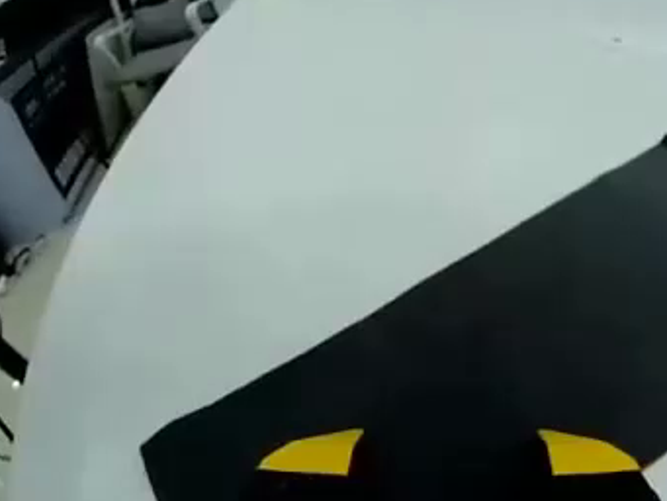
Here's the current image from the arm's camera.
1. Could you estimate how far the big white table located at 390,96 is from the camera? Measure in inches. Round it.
11 inches
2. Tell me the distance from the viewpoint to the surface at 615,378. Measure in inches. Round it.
5 inches
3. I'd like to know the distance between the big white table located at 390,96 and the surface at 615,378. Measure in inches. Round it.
9 inches
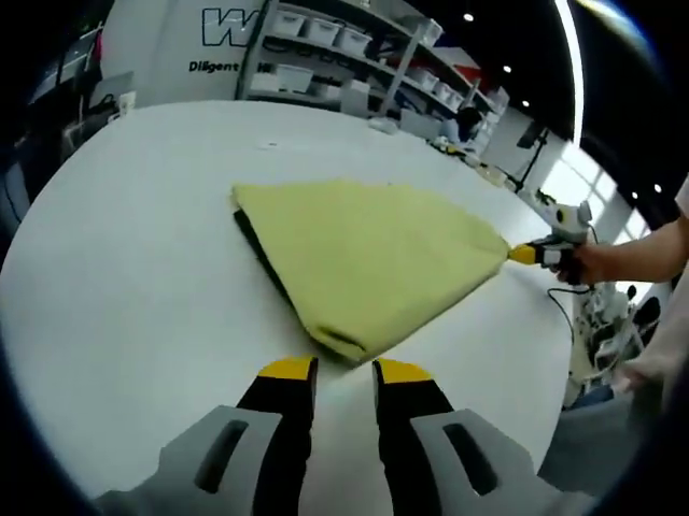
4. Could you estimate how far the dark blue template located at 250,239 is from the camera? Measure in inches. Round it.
7 inches
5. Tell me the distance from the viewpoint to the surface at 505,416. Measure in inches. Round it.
5 inches
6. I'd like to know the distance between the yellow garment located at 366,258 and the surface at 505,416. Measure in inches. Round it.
8 inches
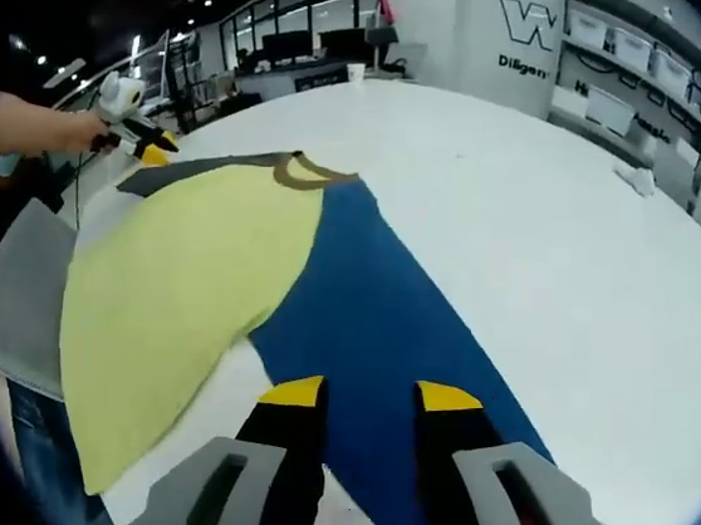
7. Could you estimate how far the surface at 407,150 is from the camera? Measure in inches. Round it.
15 inches
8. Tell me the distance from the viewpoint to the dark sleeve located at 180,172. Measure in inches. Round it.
16 inches
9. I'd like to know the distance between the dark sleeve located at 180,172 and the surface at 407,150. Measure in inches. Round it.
16 inches
